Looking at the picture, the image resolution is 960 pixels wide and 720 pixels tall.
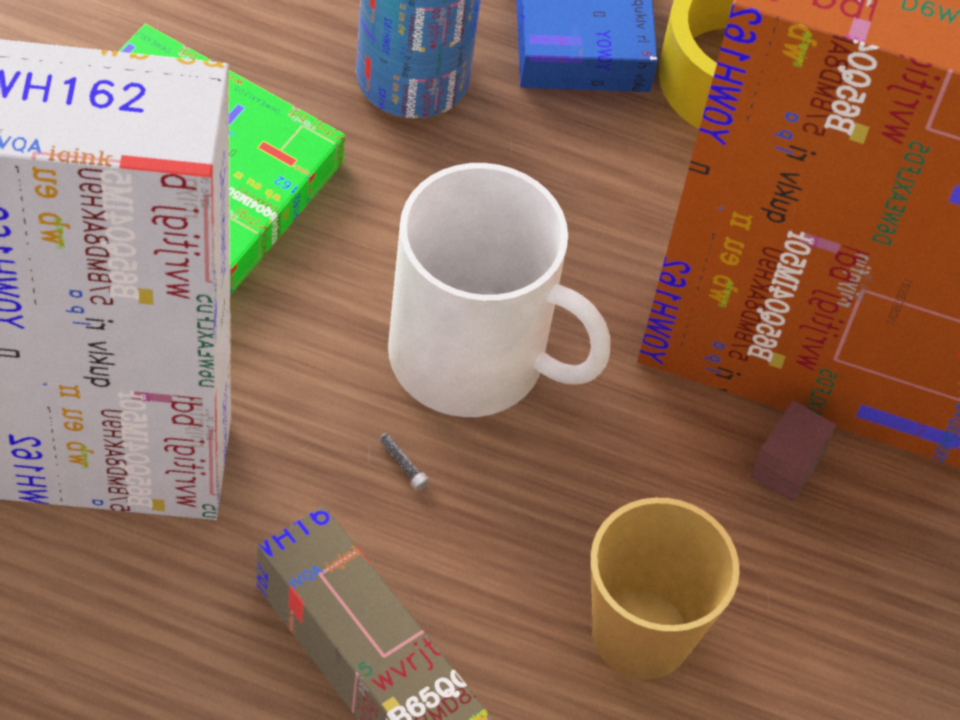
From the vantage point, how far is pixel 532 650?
3.828 feet

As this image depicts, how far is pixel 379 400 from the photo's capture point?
123.7cm

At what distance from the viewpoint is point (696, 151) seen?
110.5cm

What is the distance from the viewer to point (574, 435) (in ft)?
4.054

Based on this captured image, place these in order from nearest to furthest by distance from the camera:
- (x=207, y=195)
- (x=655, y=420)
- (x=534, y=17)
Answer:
(x=207, y=195), (x=655, y=420), (x=534, y=17)

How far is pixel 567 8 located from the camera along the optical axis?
1354 millimetres

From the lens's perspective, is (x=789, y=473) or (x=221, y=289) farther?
(x=789, y=473)

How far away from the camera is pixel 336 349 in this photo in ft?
4.106

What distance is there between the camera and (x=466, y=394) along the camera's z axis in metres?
1.217

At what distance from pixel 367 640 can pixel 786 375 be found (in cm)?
27.3

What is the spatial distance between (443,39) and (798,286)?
0.253m

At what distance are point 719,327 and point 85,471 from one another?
33.1 cm

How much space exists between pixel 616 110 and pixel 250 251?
240 mm

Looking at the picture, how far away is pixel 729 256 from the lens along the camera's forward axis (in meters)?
1.162

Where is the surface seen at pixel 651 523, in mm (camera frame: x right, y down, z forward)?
(83, 79, 1141)

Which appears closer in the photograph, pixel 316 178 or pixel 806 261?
pixel 806 261

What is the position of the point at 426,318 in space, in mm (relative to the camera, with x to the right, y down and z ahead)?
(-27, -21, 1173)

